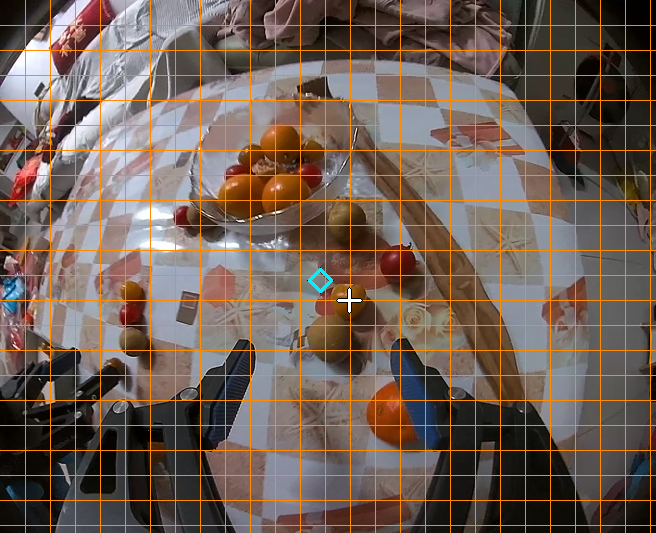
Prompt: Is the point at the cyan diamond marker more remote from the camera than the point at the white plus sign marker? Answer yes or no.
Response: yes

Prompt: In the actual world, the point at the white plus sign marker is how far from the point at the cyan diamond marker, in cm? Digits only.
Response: 3.2

